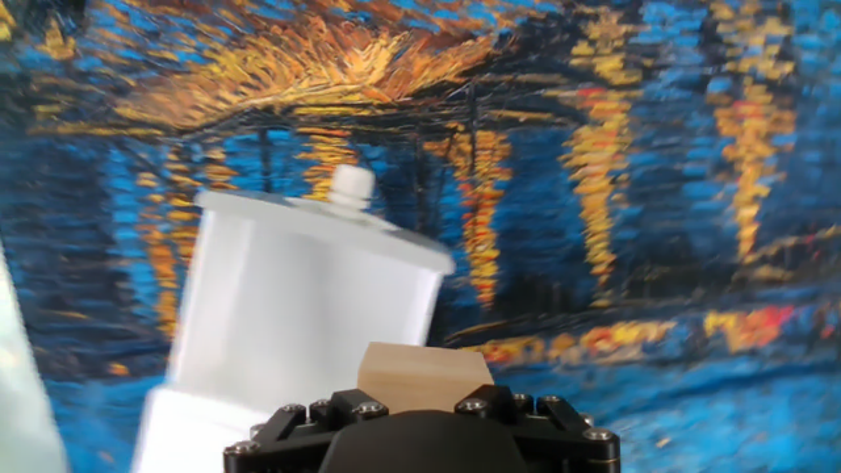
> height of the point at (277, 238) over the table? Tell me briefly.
Measured up from the table, the point at (277, 238) is at 0.105m.
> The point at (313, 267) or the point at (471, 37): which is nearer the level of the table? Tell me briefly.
The one that's lower is the point at (471, 37).
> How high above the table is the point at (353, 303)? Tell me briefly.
Measured up from the table, the point at (353, 303) is at 0.109m.
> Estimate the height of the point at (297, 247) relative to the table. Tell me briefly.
Measured up from the table, the point at (297, 247) is at 0.106m.
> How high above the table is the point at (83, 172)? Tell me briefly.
Relative to the table, the height of the point at (83, 172) is 0.000m.
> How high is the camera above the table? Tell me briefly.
The camera is 0.575m above the table.
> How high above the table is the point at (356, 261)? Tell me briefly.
Measured up from the table, the point at (356, 261) is at 0.109m.
